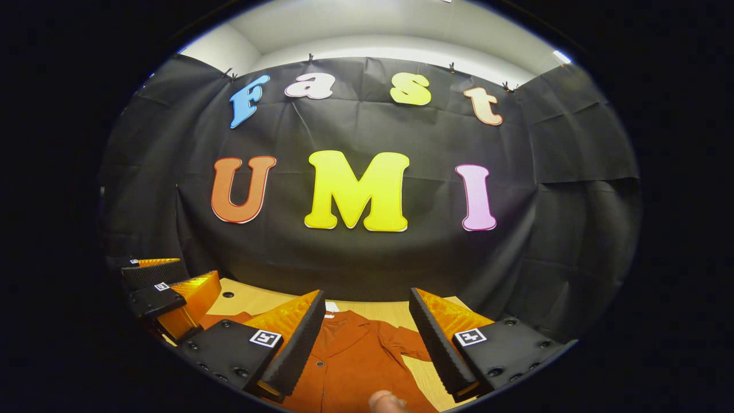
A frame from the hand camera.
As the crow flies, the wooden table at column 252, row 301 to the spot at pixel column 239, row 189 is 53.3 cm.
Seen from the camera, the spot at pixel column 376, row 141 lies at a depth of 67.2 cm.
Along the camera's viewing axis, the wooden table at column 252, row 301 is 56.2 cm out.
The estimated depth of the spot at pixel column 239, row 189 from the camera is 63.4 cm.
